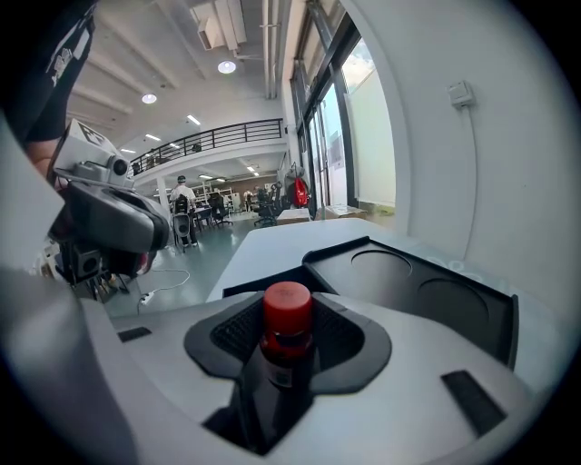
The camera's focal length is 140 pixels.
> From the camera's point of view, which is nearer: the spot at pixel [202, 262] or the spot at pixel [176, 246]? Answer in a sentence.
The spot at pixel [202, 262] is closer to the camera.
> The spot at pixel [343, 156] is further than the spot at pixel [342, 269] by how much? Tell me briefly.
4.6 ft more distance.
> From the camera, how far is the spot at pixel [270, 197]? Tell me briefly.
11.8 ft.
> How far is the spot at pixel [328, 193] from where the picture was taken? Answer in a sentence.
The spot at pixel [328, 193] sits about 7.4 ft away.
